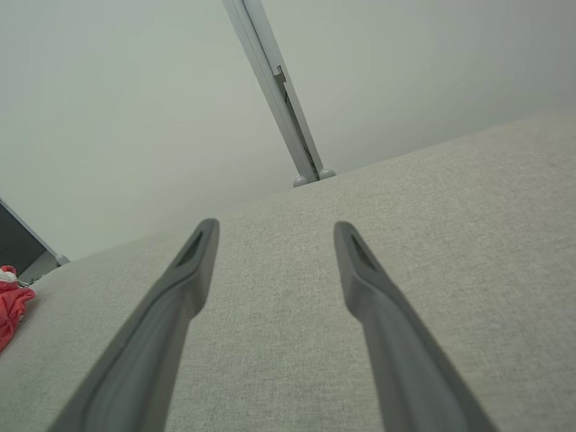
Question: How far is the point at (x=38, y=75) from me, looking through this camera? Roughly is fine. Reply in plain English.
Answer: It's about 68 cm away.

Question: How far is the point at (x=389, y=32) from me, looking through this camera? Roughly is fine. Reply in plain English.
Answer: It's about 55 cm away.

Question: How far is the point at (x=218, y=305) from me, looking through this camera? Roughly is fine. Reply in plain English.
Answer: It's about 29 cm away.

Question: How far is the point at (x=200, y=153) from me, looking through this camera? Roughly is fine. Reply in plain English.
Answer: It's about 74 cm away.

